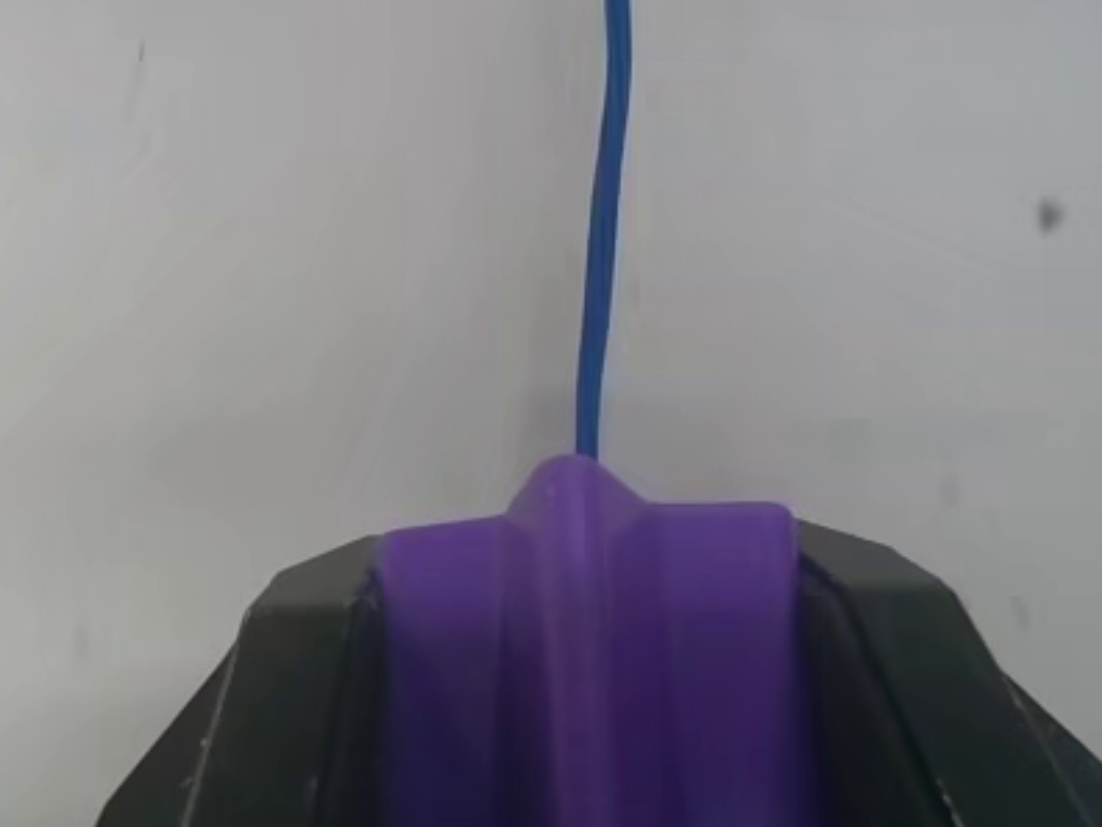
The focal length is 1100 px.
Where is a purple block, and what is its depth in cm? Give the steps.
Position in the image: (591, 700)
Endpoints: (389, 685), (801, 677)
Size in pixels = √((801 − 389)² + (685 − 677)²) = 412 px
Physical size ≈ 2.9 cm
Depth = focal length × physical size ÷ size in pixels = 1100 × 2.9 ÷ 412 = 7.7 cm
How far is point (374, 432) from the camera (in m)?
0.108
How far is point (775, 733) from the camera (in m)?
0.074
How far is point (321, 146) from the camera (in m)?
0.120
